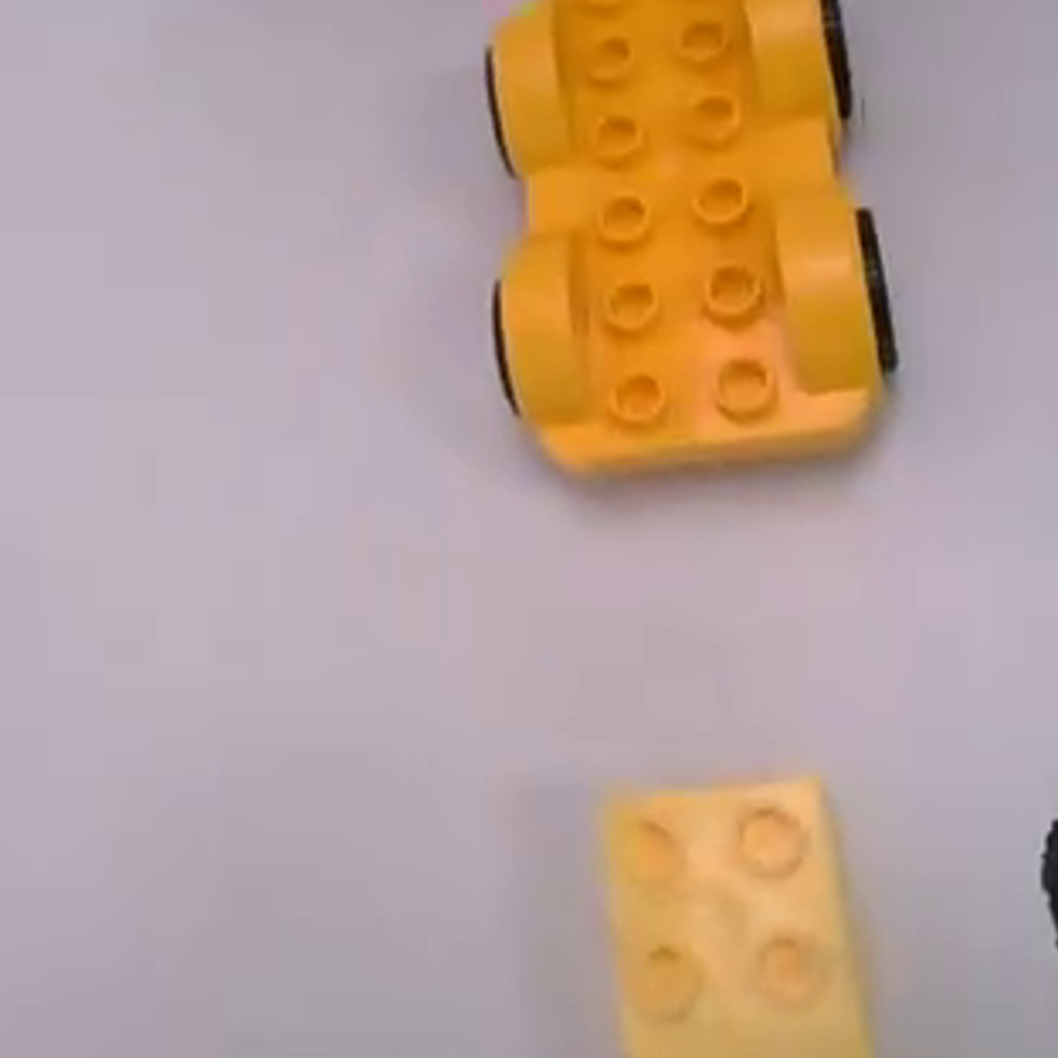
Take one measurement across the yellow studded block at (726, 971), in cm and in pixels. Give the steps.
Actual span ≈ 3.1 cm
Edge pixels: (617, 983), (853, 959)
Span in the image = √((853 - 617)² + (983 - 959)²) = 237 px
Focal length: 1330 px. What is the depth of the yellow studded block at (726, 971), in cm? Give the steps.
Distance = focal length × actual span / span in the image = 1330 × 3.1 / 237 = 17.4 cm
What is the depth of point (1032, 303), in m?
0.213
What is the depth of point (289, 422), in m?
0.253
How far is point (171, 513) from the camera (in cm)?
25.4
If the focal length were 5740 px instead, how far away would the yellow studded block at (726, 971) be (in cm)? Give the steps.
Distance = focal length × actual span / span in the image = 5740 × 3.1 / 237 = 75.1 cm
